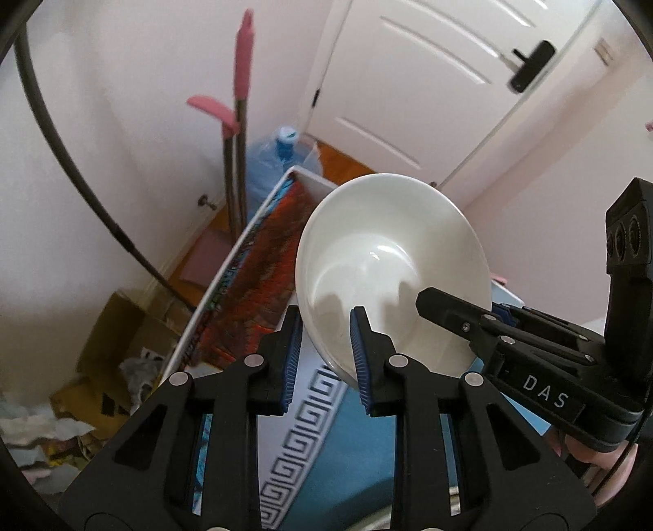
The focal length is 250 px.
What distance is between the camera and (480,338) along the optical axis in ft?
0.37

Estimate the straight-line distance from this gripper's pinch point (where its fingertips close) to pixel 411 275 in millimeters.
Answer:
70

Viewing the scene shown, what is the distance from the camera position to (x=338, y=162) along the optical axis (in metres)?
1.30

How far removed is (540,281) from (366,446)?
0.70 metres

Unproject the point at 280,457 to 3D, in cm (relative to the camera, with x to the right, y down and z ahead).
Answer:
(-3.2, 13.2, 12.4)

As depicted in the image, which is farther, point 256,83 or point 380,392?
point 256,83

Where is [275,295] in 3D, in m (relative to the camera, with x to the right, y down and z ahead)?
(-0.035, 0.025, 0.165)

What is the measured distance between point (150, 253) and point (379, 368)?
0.83m

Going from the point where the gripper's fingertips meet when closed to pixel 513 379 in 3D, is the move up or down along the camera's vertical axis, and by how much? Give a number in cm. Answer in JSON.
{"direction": "down", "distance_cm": 2.2}

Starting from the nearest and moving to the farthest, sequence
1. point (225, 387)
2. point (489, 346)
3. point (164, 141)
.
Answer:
point (225, 387) < point (489, 346) < point (164, 141)

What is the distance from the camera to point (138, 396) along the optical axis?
0.53 metres

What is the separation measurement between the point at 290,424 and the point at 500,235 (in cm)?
102.9

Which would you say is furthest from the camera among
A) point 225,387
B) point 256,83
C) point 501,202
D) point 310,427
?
point 501,202

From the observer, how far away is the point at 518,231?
0.72m

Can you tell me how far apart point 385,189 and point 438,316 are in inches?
3.30

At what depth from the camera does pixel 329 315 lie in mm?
142

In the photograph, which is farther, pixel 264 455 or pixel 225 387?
pixel 264 455

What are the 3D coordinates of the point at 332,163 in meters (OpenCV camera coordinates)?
(0.024, -0.511, 1.286)

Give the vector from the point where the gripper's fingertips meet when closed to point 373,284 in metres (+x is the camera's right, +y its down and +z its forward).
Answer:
(0.029, -0.018, 0.026)

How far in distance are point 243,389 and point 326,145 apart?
1.45m

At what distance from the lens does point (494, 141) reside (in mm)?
814

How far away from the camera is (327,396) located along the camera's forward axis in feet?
0.49

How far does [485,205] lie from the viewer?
3.433 feet

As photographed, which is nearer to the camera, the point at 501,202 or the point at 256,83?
the point at 256,83

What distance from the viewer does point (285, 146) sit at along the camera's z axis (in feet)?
2.19

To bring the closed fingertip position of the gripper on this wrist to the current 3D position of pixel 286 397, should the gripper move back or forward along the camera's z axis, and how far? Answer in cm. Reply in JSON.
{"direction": "back", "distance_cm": 6.0}

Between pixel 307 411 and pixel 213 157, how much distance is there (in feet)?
2.71
